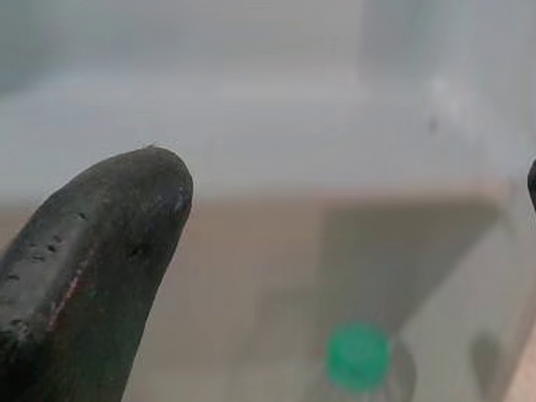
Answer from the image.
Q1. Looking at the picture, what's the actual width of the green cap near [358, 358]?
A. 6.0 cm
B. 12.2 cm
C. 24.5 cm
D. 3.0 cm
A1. D

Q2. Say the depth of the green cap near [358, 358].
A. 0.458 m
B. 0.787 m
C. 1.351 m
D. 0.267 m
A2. D

